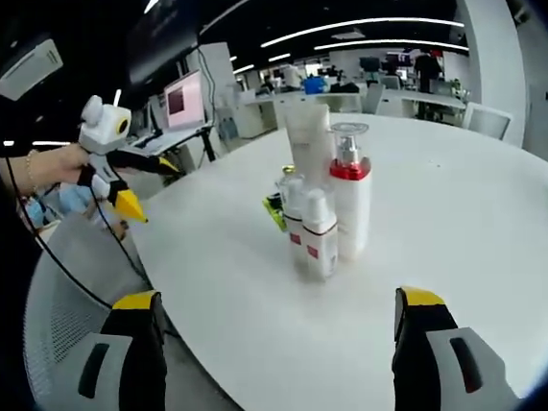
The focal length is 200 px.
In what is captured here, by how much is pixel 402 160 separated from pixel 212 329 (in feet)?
1.78

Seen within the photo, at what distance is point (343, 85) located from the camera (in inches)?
88.75

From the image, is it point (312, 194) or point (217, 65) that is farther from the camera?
point (217, 65)

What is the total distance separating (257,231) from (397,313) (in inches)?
10.91

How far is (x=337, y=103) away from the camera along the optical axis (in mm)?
2516

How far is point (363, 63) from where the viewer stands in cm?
365.7

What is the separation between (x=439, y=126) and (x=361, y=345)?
98.5 centimetres

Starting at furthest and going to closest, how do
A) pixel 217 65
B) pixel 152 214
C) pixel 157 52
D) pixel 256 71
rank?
pixel 256 71, pixel 217 65, pixel 157 52, pixel 152 214

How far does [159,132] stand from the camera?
1.26 meters

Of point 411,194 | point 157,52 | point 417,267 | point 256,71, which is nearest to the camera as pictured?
point 417,267

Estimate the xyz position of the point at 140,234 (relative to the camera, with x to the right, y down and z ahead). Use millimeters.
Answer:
(-326, 72, 417)

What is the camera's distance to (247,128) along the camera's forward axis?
12.124ft

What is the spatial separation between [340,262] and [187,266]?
0.24 m

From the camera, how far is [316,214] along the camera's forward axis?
7.23 inches

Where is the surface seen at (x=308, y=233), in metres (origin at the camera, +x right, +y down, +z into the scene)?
(0.034, 0.028, 0.200)

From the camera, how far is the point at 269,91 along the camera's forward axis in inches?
147.38

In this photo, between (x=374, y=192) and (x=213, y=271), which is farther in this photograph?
(x=374, y=192)

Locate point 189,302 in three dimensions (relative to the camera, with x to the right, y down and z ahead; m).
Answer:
(-0.117, 0.135, 0.241)

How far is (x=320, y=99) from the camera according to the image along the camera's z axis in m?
2.52

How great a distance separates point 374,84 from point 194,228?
2.31m

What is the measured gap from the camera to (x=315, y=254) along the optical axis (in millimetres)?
208

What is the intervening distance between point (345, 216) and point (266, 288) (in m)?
0.13
